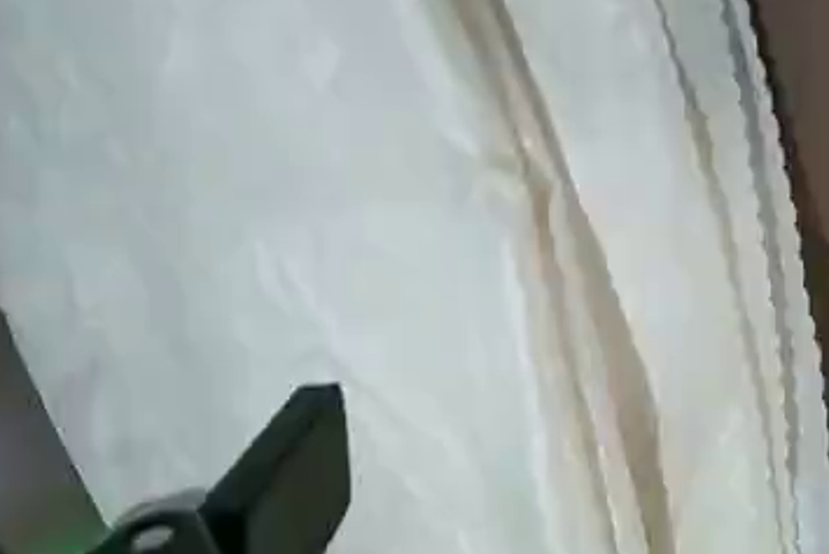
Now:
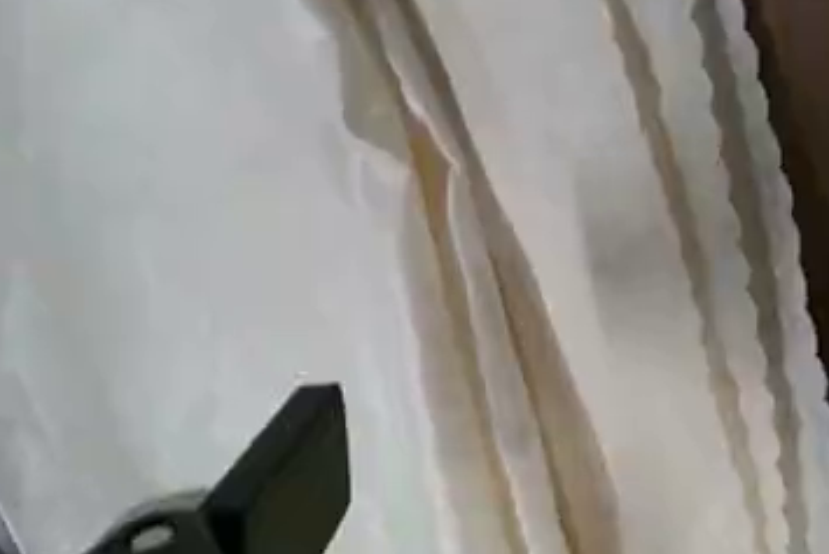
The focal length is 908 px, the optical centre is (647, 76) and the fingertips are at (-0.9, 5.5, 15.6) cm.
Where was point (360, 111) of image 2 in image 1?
[491, 148]
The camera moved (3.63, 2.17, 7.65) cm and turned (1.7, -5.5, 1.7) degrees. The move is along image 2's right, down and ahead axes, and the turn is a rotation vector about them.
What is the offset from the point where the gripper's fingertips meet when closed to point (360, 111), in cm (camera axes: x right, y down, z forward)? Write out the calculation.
Same point in image 1: (491, 148)
Lens distortion: small
Corrected for the turn = (491, 148) rotated by (-1.7, 5.5, -1.7) degrees = (582, 177)
Shift in x = 582 − 360 = 222 px
Pixels from centre = 582 − 647 = -65 px
Depth = (focal length × move right − pixels from centre × move ahead) ÷ shift = (908 × 3.63 − (-65) × 7.65) ÷ 222 = (3296.04 − (-497.25)) ÷ 222 = 3793.29 ÷ 222 = 17.1 cm
Right of the camera = (x − centre x) × depth ÷ focal length = (360 − 647) × 17.1 ÷ 908 = -5.4 cm
Down from the camera = (y − centre y) × depth ÷ focal length = (111 − 76) × 17.1 ÷ 908 = 0.7 cm
From the fingertips = (right, down, depth) − fingertips = (-5.4, 0.7, 17.1) − (-0.9, 5.5, 15.6) = (-4.5, -4.8, 1.5) cm
Between the fingers? no
